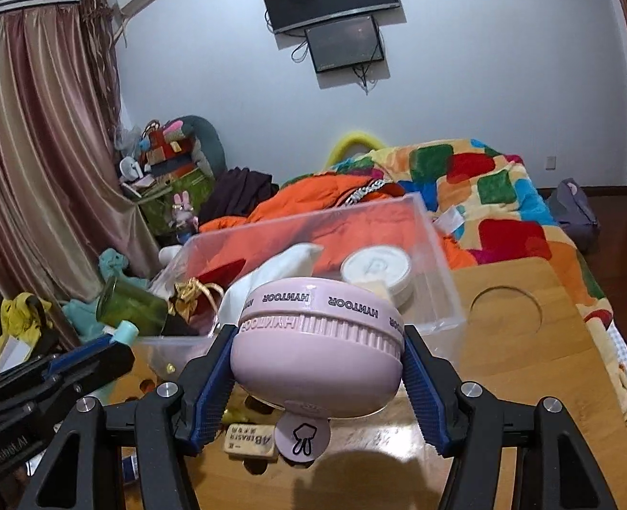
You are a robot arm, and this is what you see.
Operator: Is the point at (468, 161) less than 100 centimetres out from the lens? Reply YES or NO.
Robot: YES
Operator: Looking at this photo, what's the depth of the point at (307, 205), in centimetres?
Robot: Somewhere near 42.6 centimetres.
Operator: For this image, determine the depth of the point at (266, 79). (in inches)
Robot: About 61.2 inches from the camera.
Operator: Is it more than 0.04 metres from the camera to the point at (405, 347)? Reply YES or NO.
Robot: YES
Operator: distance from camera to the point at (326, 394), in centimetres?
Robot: Around 7.7 centimetres.
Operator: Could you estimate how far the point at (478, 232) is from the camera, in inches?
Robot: Around 21.8 inches.
